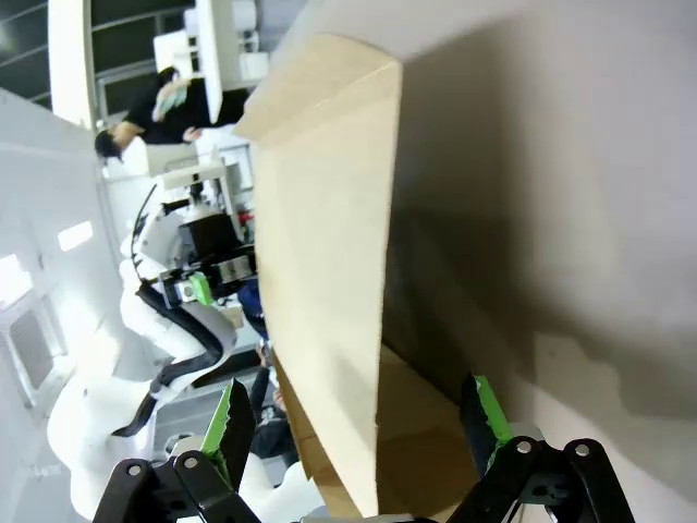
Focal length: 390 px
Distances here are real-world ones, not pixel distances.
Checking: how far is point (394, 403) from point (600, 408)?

139 mm or so.

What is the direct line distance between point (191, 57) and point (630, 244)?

approx 4600 mm

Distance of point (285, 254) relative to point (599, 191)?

175 mm

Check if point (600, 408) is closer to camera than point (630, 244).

no

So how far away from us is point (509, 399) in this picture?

Roughly 181 mm from the viewpoint.

